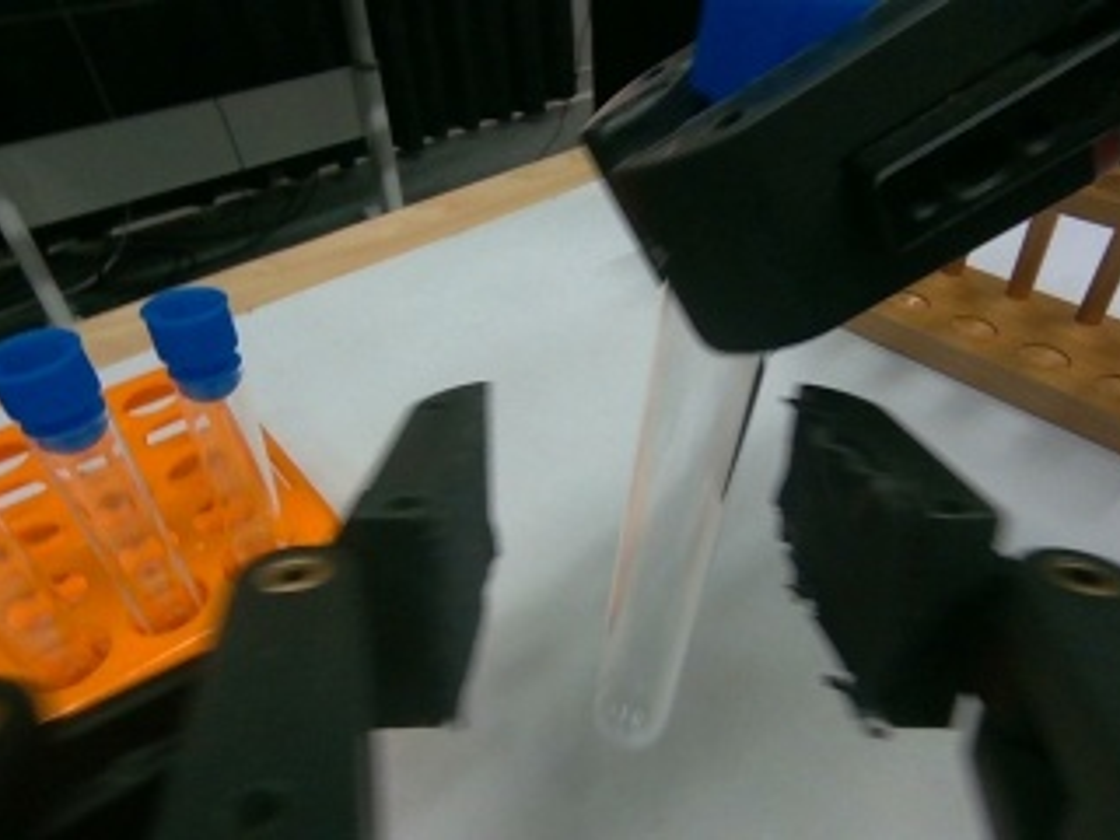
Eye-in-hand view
- Sliding the blue-capped test tube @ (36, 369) straight sideways out of the frame, which way is the longer trip, left or right?
= right
- Poking the blue-capped test tube so it moves toward the image's vertical centre line: right or left side?
= left
- From the viewpoint of someone looking back toward the camera, is the blue cap @ (187, 313) on their right or left?
= right
